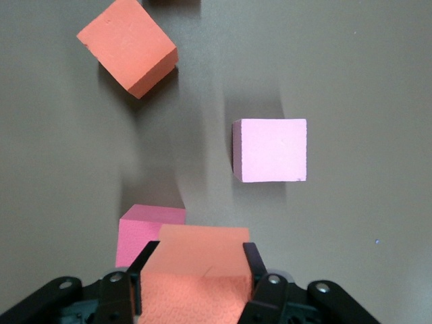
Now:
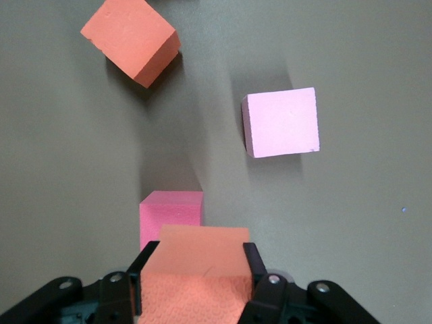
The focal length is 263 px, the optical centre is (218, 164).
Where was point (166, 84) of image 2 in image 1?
[159, 97]
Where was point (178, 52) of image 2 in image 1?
[175, 67]
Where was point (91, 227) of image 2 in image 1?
[62, 237]
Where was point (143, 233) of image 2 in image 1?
[120, 250]
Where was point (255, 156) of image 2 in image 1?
[243, 180]
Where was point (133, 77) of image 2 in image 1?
[127, 88]
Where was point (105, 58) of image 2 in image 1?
[99, 64]
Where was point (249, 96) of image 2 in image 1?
[243, 120]
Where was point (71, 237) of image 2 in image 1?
[38, 246]
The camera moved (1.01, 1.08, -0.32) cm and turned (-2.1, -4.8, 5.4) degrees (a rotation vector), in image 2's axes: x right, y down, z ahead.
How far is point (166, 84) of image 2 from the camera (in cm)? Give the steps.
Match in image 1: (159, 97)
Lens distortion: small
Without the rotation = (159, 97) rotated by (2.1, 4.8, -5.4) degrees = (175, 93)
Disparity in x = 175 - 166 = 9 px, too small to triangulate
Depth: about 29.4 cm
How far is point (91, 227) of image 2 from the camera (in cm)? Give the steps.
Match in image 1: (62, 237)
Lens distortion: small
Without the rotation = (62, 237) rotated by (2.1, 4.8, -5.4) degrees = (98, 236)
Disparity in y = 236 - 227 = 9 px, too small to triangulate
Depth: about 31.4 cm
